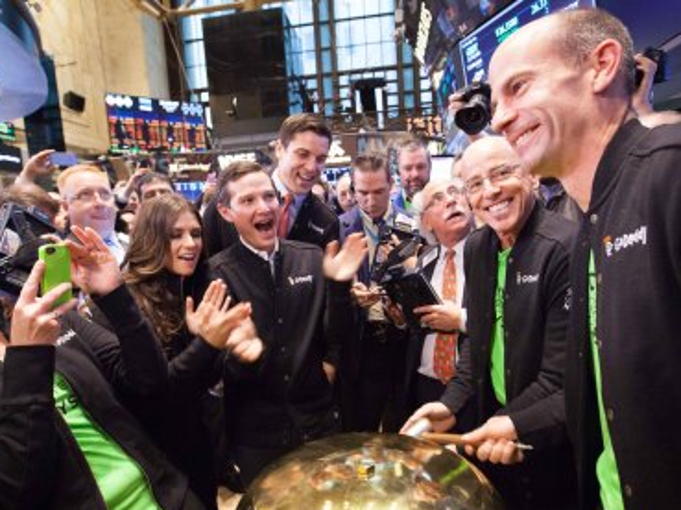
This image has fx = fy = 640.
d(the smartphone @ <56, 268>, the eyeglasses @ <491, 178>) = 920 mm
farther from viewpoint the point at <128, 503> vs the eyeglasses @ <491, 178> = the eyeglasses @ <491, 178>
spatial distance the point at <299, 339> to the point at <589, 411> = 820 mm
